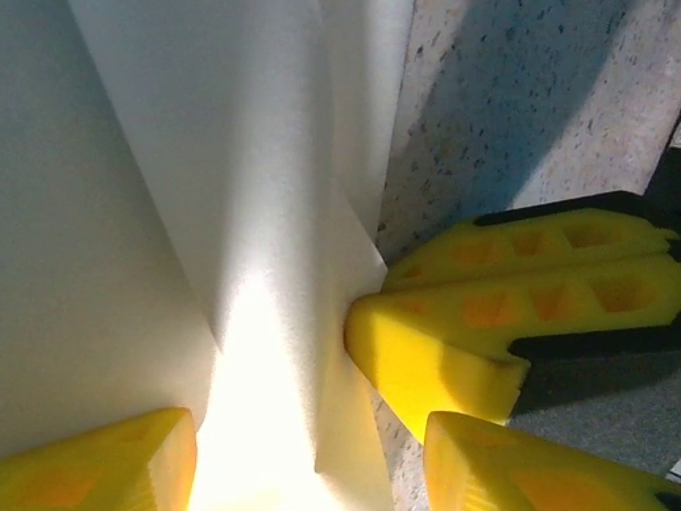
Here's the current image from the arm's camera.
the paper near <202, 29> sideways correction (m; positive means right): -0.015
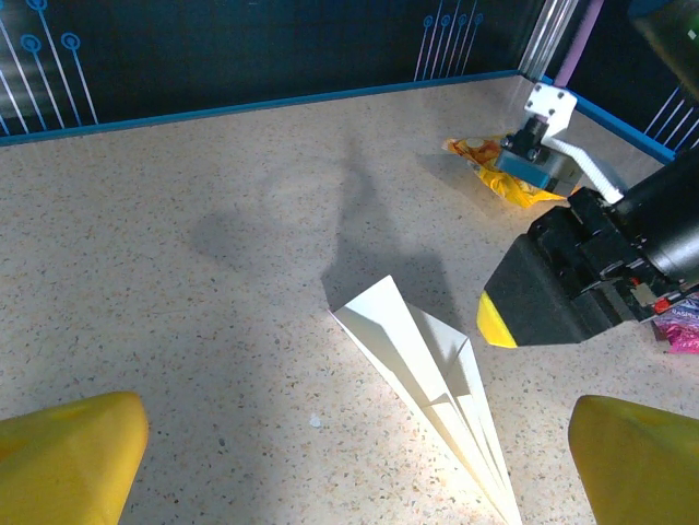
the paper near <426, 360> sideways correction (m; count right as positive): 0.053
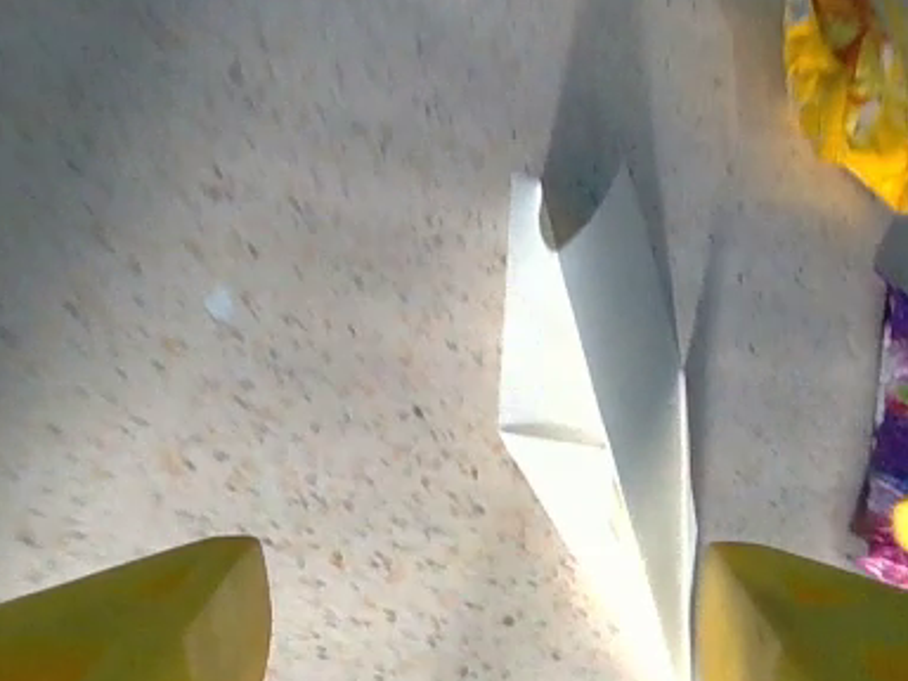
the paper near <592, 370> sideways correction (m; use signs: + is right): 0.041
